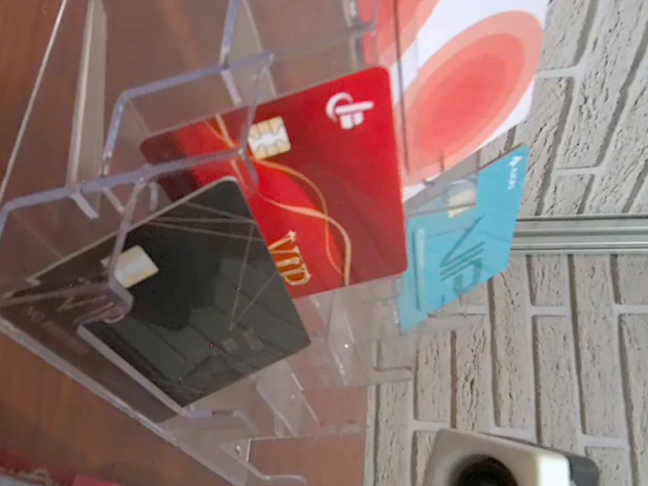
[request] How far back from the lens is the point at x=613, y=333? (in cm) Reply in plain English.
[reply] About 83.0 centimetres from the camera.
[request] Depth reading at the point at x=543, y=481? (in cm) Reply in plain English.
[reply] Its depth is about 17.8 centimetres.
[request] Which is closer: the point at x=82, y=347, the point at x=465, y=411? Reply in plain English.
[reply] The point at x=82, y=347 is closest.
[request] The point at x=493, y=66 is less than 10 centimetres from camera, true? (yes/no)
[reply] No.
